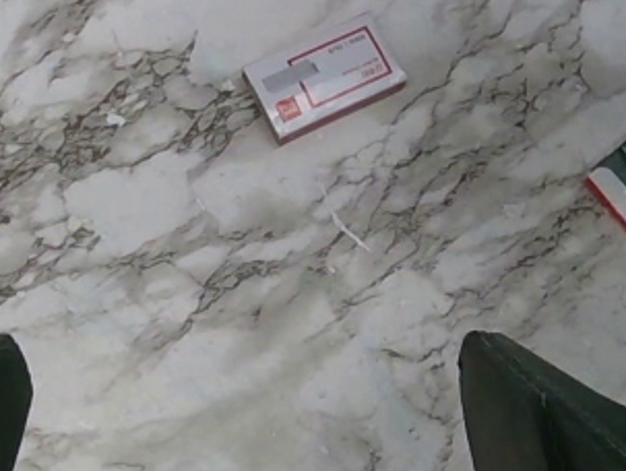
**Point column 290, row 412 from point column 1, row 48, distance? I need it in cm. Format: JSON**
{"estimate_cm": 21.7}

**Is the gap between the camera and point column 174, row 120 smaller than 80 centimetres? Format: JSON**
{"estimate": true}

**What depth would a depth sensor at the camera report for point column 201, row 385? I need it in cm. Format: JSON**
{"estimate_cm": 35.5}

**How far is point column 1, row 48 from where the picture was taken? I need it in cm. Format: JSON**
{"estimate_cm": 37.8}

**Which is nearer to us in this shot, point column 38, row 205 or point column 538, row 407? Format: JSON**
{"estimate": "point column 538, row 407"}

